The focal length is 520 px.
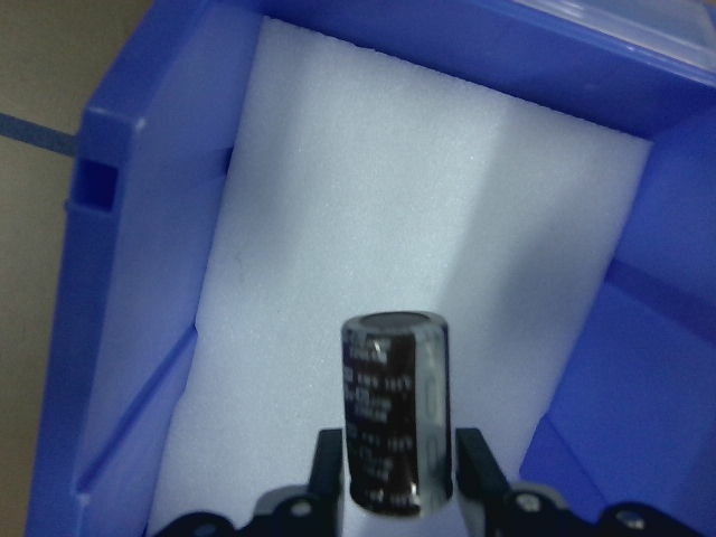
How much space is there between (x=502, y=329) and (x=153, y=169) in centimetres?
18.0

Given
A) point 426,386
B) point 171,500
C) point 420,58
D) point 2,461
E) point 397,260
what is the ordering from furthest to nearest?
point 2,461
point 171,500
point 397,260
point 420,58
point 426,386

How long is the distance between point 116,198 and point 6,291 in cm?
20.0

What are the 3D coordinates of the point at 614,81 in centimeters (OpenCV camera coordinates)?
(9.5, -7.0, 19.6)

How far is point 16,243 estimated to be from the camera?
0.257 meters

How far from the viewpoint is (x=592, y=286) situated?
0.811 feet

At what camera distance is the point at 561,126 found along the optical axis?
0.750 feet

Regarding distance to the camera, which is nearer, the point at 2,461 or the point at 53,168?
the point at 53,168

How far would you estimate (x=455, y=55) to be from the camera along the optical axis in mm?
206

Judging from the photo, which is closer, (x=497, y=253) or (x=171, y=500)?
(x=497, y=253)

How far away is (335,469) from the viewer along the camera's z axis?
13.2 centimetres

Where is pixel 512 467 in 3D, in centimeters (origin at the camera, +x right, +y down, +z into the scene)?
(7.7, 10.6, 27.0)

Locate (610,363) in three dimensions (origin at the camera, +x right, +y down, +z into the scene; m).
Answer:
(0.108, 0.043, 0.228)

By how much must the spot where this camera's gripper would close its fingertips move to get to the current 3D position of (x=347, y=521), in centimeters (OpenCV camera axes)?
(-2.0, 7.2, 10.5)

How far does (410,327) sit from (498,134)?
12.5 centimetres

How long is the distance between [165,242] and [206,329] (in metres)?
0.096

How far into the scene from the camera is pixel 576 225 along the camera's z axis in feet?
0.786

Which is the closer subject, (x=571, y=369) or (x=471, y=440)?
(x=471, y=440)

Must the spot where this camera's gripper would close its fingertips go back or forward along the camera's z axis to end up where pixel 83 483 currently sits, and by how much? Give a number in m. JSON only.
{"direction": "back", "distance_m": 0.023}

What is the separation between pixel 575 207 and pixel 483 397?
10.3cm

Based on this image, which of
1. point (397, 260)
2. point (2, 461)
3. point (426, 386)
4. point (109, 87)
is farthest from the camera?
point (2, 461)

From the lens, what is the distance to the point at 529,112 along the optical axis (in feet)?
0.744

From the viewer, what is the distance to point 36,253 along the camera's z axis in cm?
25.8

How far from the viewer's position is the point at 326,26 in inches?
8.22

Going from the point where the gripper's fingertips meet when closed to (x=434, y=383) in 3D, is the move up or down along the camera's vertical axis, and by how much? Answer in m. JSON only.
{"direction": "up", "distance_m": 0.028}

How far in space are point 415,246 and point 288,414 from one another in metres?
0.104

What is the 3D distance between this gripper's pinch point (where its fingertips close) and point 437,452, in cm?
2.2
